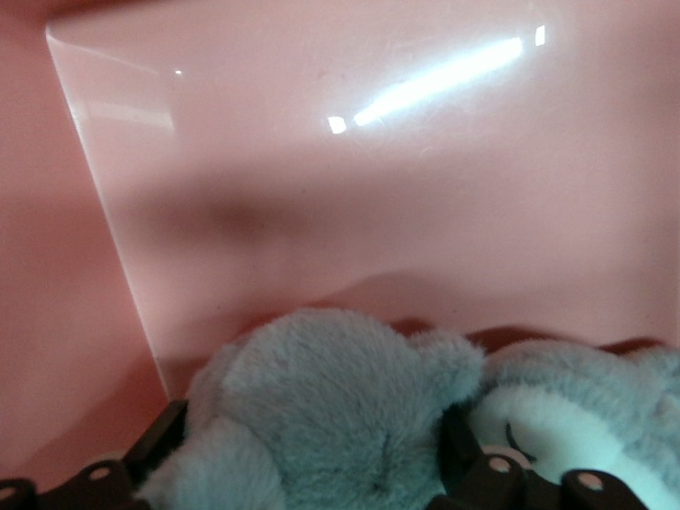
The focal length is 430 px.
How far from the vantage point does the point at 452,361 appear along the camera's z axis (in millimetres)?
136

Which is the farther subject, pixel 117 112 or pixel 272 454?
pixel 117 112

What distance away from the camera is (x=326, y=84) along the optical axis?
0.488 ft

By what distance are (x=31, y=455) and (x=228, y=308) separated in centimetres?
7.7

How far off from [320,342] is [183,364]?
0.084 meters

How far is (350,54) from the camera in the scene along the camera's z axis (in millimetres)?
146

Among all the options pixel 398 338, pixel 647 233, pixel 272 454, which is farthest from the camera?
pixel 647 233

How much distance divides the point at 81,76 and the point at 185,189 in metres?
0.054

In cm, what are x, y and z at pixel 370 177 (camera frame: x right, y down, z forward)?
(1.1, -2.9, 15.7)

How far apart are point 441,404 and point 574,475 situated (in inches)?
1.65

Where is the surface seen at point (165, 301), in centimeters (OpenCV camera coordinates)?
(-7.2, 1.9, 17.5)

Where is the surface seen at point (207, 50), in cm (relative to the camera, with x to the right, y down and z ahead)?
(-4.6, -7.2, 14.8)

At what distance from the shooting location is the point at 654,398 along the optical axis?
0.134 metres

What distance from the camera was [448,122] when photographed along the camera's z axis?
15.0 centimetres

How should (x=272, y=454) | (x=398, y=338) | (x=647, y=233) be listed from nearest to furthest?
(x=272, y=454), (x=398, y=338), (x=647, y=233)

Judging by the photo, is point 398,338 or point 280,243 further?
point 280,243

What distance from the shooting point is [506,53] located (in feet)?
0.470

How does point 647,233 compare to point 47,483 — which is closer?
point 47,483

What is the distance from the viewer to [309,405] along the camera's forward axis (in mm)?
122

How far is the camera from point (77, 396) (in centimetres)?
14.5

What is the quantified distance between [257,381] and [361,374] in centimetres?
3.1

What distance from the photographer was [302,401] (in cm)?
12.2
